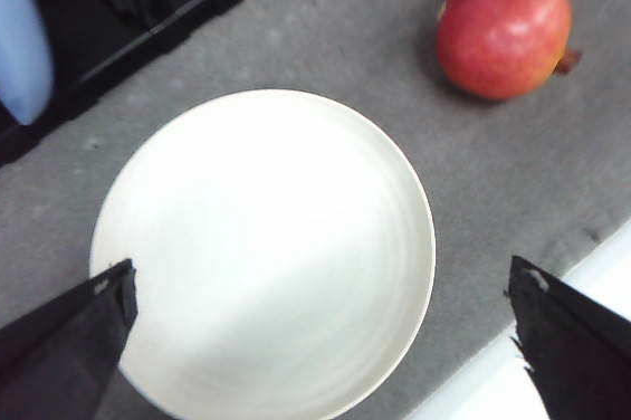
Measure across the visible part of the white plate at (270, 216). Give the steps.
True size ≈ 20.4 cm
Opposite edges: (92, 255), (433, 255)
Apparent size = 433 - 92 = 341 px
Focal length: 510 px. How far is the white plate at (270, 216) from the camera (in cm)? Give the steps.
Depth = focal length × true size / apparent size = 510 × 20.4 / 341 = 30.5 cm
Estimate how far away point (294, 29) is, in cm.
38.9
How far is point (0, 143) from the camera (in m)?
0.34
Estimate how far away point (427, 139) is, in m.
0.35
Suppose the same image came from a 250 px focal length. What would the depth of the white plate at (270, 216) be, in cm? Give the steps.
Depth = focal length × true size / apparent size = 250 × 20.4 / 341 = 15.0 cm
